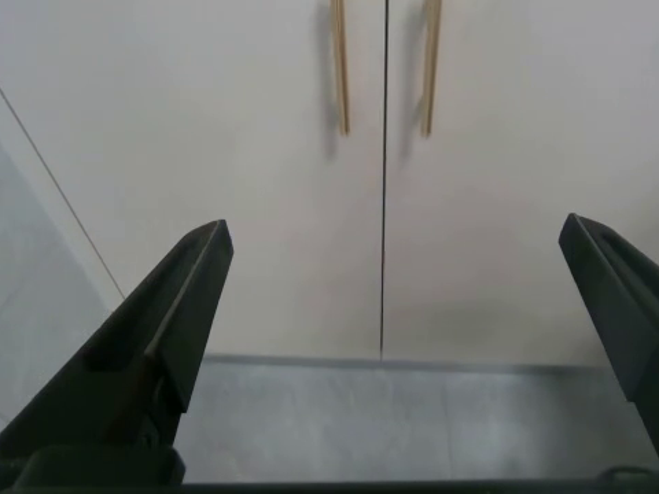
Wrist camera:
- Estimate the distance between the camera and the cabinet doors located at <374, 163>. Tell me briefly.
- 0.481 meters from the camera.
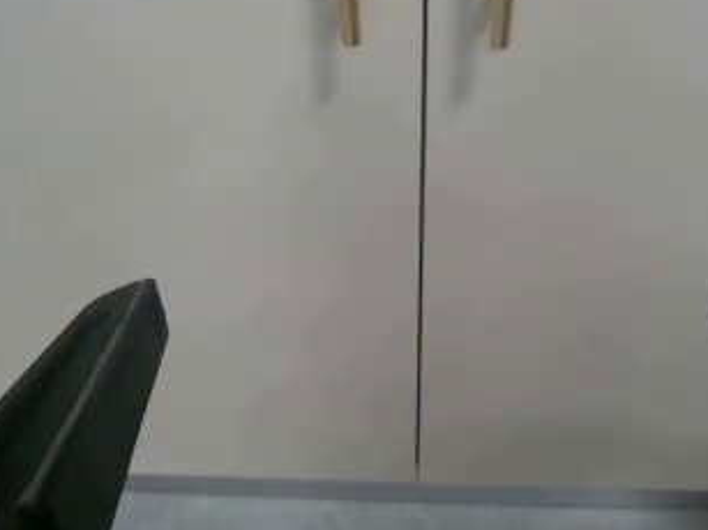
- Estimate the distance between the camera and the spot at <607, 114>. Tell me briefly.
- 0.451 meters from the camera.
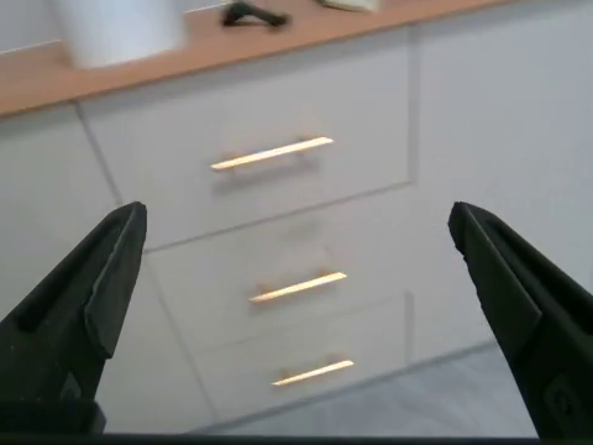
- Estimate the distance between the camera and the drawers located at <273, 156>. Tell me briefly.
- 0.506 meters from the camera.
